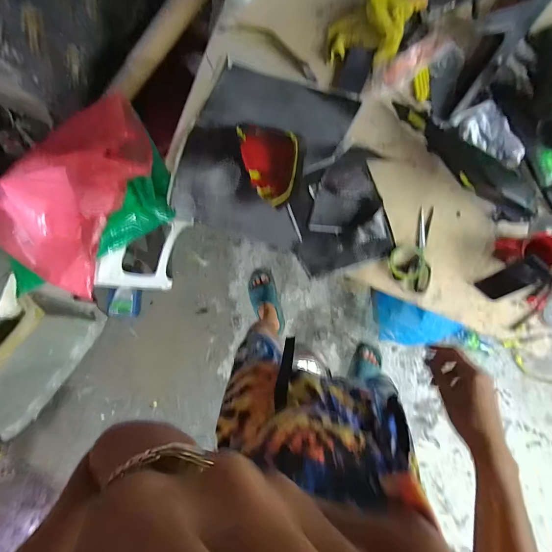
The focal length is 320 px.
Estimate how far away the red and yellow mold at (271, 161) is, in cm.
90.4
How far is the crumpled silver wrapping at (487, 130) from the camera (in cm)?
84.0
